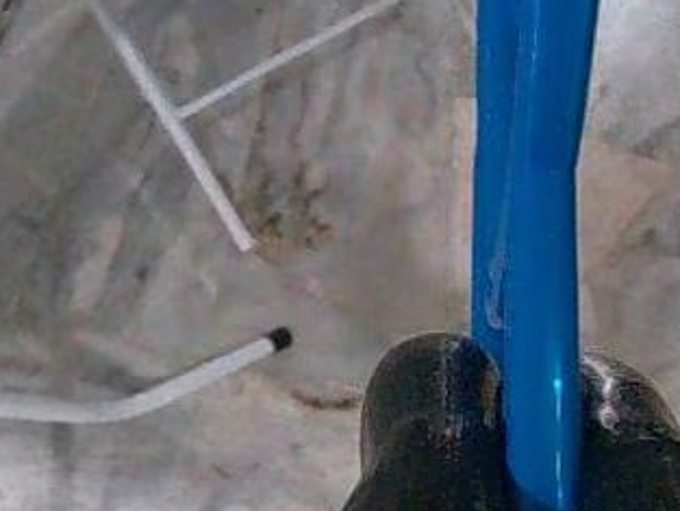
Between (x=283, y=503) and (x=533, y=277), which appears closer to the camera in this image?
(x=533, y=277)

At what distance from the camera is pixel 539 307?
7.2 cm

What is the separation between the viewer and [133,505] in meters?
0.978

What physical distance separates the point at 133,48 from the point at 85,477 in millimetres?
514

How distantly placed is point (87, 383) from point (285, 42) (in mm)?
665

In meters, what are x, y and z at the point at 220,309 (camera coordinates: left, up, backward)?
(0.149, -0.072, -1.132)

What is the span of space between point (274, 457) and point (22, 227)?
2.007ft

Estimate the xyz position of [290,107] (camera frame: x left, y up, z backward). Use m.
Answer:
(0.072, 0.217, -1.357)

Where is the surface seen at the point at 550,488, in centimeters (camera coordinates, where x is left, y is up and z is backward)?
(-1.6, -1.8, -6.5)

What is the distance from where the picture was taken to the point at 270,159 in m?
1.292

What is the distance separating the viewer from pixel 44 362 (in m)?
1.165

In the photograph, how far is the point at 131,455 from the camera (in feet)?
3.357

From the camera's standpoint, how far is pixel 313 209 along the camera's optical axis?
119.9cm

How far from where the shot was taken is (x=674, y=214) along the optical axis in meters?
1.017

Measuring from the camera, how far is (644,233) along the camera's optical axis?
3.321ft

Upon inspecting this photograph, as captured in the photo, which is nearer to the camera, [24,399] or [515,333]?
[515,333]

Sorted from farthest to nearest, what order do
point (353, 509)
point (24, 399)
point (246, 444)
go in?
point (246, 444) → point (24, 399) → point (353, 509)

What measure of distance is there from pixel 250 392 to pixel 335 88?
53.3cm

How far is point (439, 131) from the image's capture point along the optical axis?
1.227 meters

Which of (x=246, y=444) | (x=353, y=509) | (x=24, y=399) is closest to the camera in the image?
(x=353, y=509)

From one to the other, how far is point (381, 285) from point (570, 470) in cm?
101.2

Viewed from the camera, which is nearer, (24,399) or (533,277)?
(533,277)

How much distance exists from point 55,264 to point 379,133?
0.487 metres
